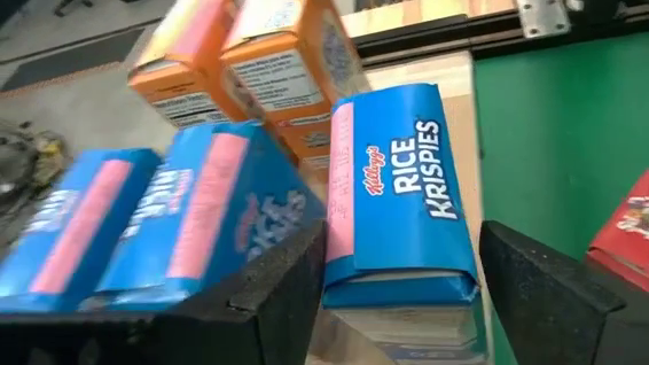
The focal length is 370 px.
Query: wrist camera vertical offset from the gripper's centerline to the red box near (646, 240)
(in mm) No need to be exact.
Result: Down: 52 mm
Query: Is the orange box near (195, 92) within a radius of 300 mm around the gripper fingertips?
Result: Yes
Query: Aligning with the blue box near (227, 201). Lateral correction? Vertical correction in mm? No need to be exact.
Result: Left: 59 mm, up: 2 mm
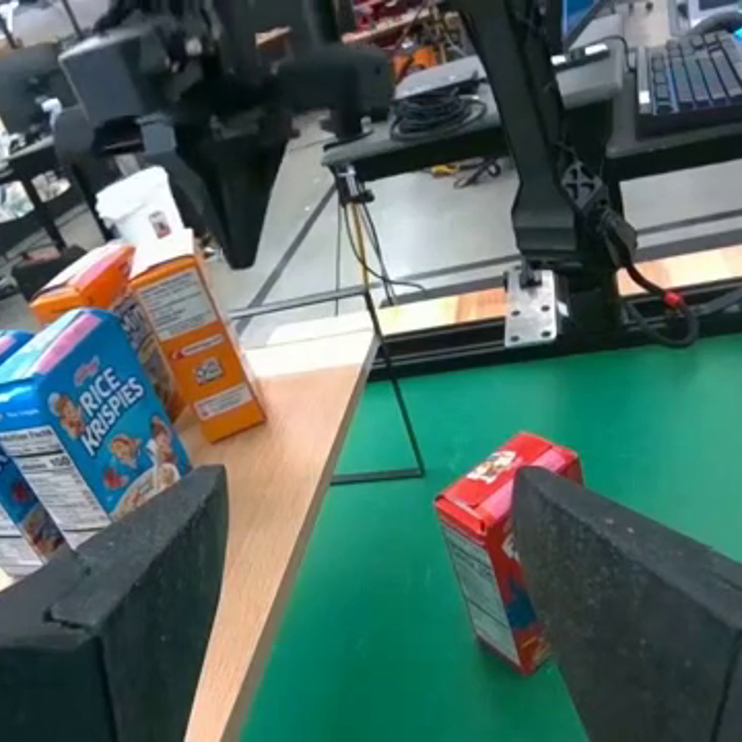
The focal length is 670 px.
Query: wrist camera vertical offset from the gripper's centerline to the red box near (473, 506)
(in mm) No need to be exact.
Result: Down: 125 mm
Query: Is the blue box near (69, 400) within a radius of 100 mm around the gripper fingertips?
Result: No
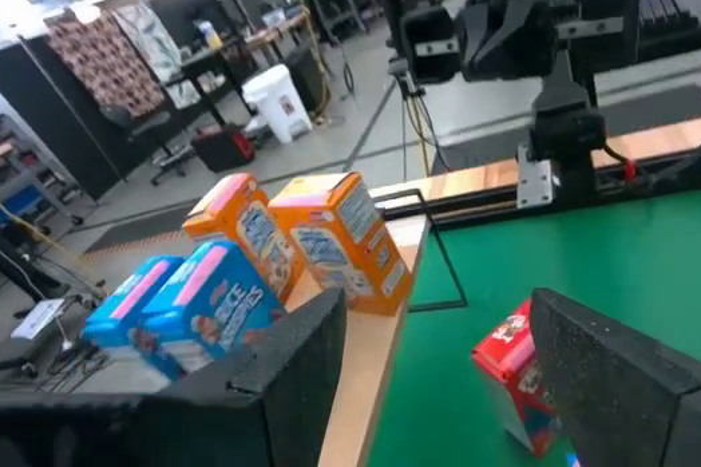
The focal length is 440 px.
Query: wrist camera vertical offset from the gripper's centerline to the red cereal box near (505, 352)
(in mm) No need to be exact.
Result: Down: 143 mm
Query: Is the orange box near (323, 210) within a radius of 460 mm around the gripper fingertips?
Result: Yes
